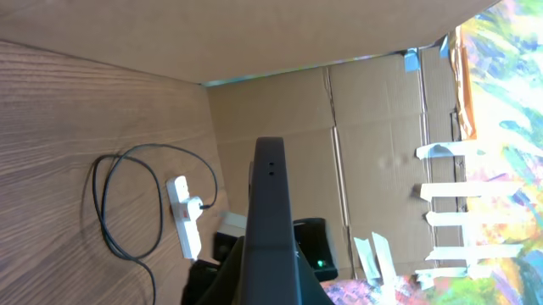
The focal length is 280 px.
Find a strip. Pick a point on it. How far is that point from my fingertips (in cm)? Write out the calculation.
Where the fingertips would meet: at (269, 250), depth ≈ 9.5 cm
Strip: at (461, 189), depth ≈ 95.3 cm
Forward = object depth − fingertip depth = 95.3 − 9.5 = 85.8 cm
Right of the fingertips ≈ 66.0 cm
Down from the fingertips ≈ 9.3 cm
Straight-line distance = √(forward² + right² + down²) = √(85.8² + 66.0² + 9.3²) = 108.6 cm
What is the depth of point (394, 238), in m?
1.015
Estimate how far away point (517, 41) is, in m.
0.856
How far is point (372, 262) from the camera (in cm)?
104.3
